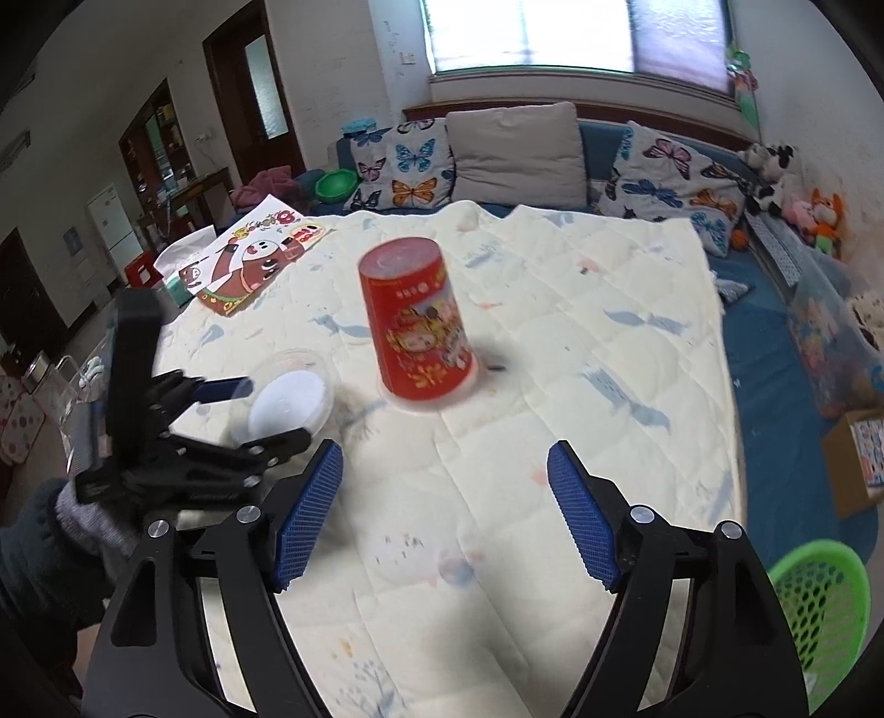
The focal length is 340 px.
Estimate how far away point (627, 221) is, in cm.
42.2
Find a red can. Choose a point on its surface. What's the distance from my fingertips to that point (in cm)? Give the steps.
Where the fingertips would meet: at (447, 450), depth ≈ 12.9 cm
Red can: at (425, 357), depth ≈ 23.3 cm
Forward = object depth - fingertip depth = 23.3 - 12.9 = 10.4 cm
Right of the fingertips ≈ -1.4 cm
Down from the fingertips ≈ -3.6 cm
Distance = √(forward² + right² + down²) = √(10.4² + (-1.4)² + (-3.6)²) = 11.1 cm
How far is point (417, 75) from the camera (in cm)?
164.6
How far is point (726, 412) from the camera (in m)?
0.211
